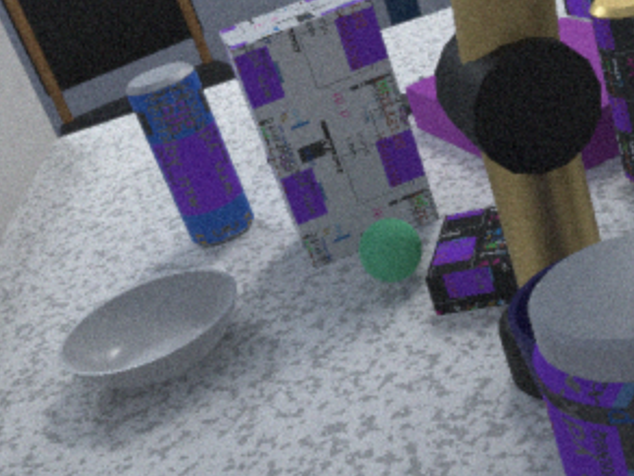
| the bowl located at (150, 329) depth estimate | 71.7 cm |
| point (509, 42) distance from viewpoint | 43.6 cm |
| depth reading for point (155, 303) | 72.5 cm |
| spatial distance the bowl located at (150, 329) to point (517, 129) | 35.5 cm |
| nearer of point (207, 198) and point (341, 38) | point (341, 38) |
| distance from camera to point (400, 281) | 67.2 cm |
